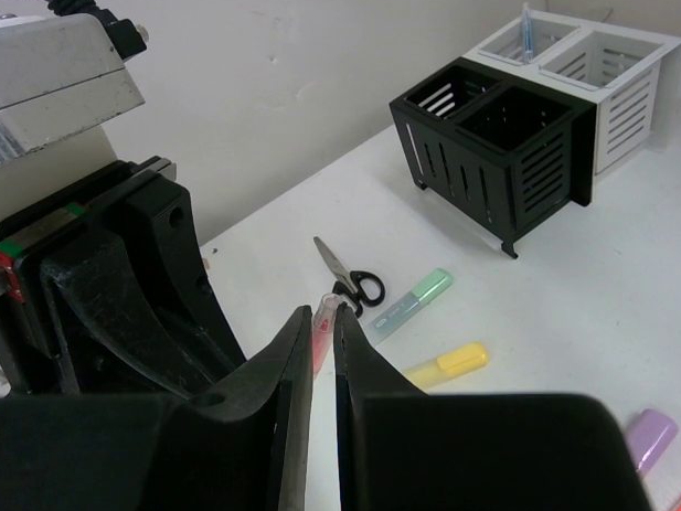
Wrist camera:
* **nearer the camera, pixel <529, 169> or pixel <270, 91>:** pixel <529, 169>
* **nearer the camera, pixel <466, 389> or pixel <448, 302>:** pixel <466, 389>
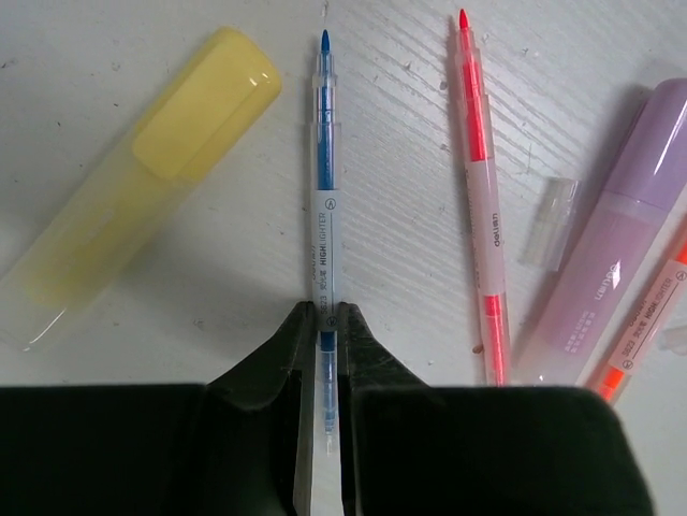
* **nearer the camera, pixel <44, 89> or pixel <537, 291>:** pixel <44, 89>
* **nearer the camera, pixel <108, 75> or pixel <620, 267>:** pixel <108, 75>
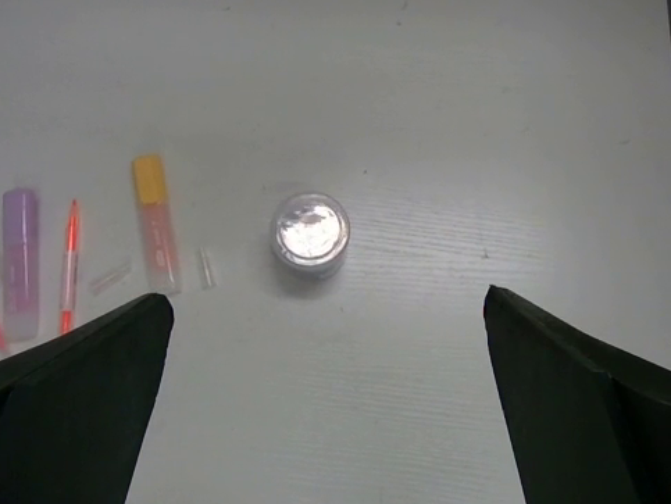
* **nearer the camera, pixel <620, 364> or pixel <548, 238>:** pixel <620, 364>
